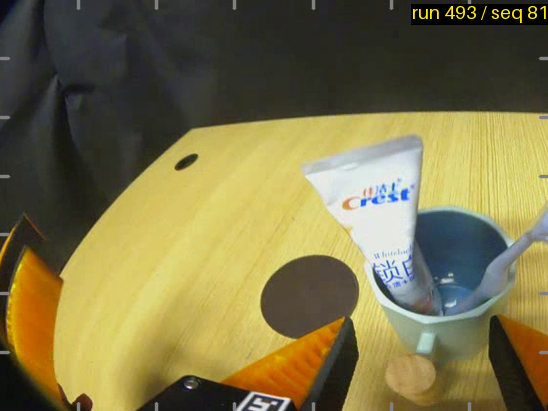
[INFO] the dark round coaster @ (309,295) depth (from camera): 26.4 centimetres
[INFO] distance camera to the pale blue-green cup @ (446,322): 11.0 centimetres
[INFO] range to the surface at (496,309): 11.1 centimetres
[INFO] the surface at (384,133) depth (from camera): 39.0 centimetres
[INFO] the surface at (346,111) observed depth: 44.6 centimetres
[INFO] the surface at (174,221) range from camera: 44.1 centimetres
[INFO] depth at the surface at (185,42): 45.6 centimetres
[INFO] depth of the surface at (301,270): 28.8 centimetres
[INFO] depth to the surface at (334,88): 41.8 centimetres
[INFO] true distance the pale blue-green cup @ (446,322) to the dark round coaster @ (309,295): 16.2 centimetres
